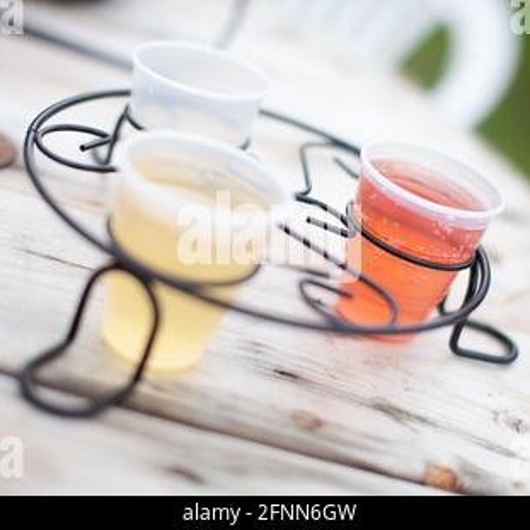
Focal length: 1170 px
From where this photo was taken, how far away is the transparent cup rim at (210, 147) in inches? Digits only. 18.2
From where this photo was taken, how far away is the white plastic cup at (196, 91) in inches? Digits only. 20.5
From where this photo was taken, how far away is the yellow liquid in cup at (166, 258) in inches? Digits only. 17.4
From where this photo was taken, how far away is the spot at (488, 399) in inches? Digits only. 21.1
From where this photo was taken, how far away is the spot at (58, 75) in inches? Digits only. 28.2
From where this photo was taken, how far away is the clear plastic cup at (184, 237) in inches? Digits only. 17.0
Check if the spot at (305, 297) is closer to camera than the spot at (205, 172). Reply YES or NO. NO
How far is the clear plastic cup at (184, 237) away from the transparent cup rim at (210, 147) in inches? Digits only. 1.9
